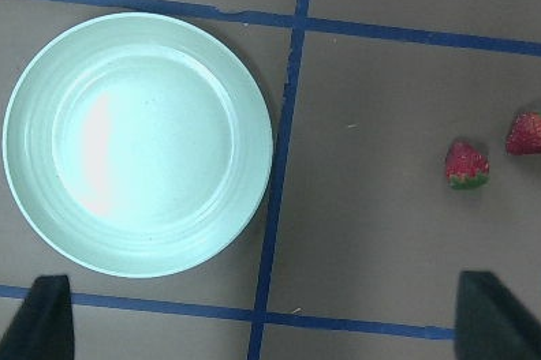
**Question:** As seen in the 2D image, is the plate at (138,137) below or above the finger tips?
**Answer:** above

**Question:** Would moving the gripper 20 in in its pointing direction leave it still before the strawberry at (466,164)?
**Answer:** no

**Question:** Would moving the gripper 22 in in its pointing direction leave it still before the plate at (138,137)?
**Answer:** no

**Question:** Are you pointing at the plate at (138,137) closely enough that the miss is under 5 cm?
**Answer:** no

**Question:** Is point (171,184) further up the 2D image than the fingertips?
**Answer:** yes

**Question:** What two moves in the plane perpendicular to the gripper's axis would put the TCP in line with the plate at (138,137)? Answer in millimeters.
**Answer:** 78 mm to the left; 32 mm down

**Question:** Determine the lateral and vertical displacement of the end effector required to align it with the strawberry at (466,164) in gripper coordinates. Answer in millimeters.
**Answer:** 165 mm to the right; 50 mm down

